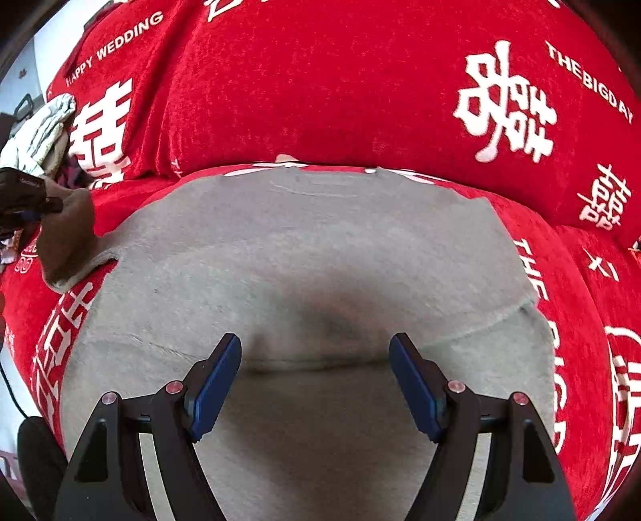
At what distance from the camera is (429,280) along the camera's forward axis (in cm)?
17.0

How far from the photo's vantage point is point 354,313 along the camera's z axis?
159 millimetres

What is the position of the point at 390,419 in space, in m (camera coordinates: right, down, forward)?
(0.041, 0.080, 0.113)

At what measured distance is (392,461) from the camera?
97 millimetres

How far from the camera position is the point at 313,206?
253mm

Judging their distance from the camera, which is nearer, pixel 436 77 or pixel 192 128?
pixel 436 77

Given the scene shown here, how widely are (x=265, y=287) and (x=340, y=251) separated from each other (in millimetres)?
69

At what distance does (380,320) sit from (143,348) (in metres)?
0.171

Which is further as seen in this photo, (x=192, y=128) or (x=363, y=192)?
(x=192, y=128)

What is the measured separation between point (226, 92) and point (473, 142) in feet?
1.204

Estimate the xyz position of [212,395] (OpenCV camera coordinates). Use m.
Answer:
(-0.037, 0.044, 0.076)

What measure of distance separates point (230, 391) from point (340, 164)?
0.338 m

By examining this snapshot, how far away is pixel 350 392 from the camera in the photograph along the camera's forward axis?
126mm

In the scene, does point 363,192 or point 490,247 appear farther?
point 363,192

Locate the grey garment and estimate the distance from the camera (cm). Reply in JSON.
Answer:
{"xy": [320, 280], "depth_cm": 18.1}

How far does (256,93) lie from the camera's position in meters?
0.279

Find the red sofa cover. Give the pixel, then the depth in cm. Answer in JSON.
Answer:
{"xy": [360, 88], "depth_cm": 24.9}

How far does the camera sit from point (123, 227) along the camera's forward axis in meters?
0.274

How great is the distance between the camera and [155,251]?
21.5 centimetres
